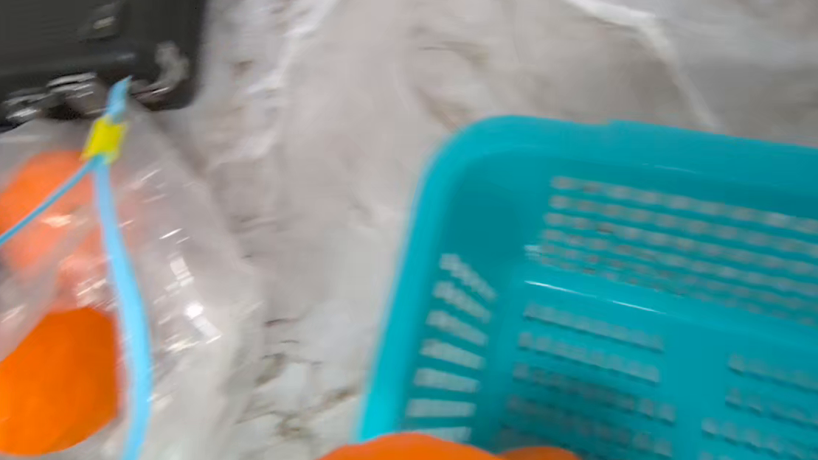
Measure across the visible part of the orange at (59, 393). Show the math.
Physical size: about 6.0 cm
Opposite edges: (17, 347), (95, 432)
Size in the image = sqrt((95 - 17)^2 + (432 - 347)^2) = 115 px
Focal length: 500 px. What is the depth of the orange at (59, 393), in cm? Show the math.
Depth = focal length * physical size / size in the image = 500 * 6.0 / 115 = 26.1 cm
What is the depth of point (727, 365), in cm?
24.2
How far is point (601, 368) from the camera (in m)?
0.252
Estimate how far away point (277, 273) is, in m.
0.306
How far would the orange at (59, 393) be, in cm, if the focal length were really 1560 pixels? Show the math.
Depth = focal length * physical size / size in the image = 1560 * 6.0 / 115 = 81.4 cm
